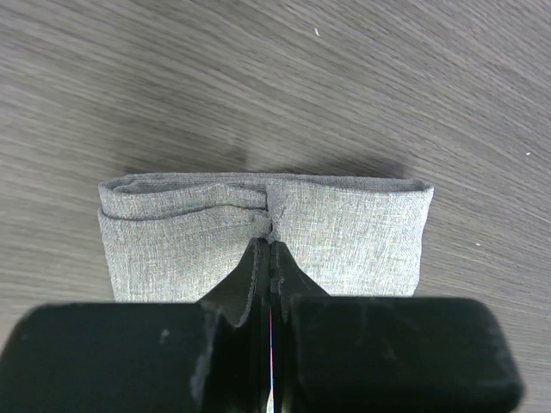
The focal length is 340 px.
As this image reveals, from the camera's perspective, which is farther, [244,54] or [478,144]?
[478,144]

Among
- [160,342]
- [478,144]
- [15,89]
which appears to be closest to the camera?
[160,342]

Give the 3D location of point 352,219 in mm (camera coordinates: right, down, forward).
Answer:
(38, 6, 169)

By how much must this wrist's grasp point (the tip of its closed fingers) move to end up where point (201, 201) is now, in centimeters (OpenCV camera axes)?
(-3.0, -2.1, 0.3)

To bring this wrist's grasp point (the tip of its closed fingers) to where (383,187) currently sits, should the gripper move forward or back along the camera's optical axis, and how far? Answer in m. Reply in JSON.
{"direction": "forward", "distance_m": 0.019}

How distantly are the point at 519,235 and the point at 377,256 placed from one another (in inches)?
4.92

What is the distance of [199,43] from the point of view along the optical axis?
139 mm

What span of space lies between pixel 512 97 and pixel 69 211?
23.7 cm

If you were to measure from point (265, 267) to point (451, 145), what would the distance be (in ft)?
0.456

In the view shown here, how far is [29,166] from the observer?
14.2 centimetres

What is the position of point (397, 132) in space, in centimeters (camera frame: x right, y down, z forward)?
(6.4, -4.0, 17.8)

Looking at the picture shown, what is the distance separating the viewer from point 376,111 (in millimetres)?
170

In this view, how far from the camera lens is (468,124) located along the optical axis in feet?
0.610

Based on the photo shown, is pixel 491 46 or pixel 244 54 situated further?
pixel 491 46

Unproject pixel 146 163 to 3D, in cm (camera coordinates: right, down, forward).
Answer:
(-5.9, -2.1, 15.3)

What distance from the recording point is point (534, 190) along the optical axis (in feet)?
0.717

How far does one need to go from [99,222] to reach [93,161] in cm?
2.7

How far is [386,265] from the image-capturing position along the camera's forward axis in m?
0.186

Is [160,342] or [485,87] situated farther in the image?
[485,87]

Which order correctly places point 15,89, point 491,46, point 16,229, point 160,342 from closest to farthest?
point 160,342 < point 15,89 < point 16,229 < point 491,46

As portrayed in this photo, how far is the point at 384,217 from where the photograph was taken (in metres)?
0.171

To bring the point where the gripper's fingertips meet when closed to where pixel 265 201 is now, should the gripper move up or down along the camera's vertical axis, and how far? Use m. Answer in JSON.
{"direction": "up", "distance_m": 0.021}

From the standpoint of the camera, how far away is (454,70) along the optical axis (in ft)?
0.562

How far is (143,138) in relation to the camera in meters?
0.148

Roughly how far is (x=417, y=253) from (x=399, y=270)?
1.4 centimetres

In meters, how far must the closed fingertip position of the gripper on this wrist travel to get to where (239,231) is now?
0.019

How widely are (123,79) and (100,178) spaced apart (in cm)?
4.5
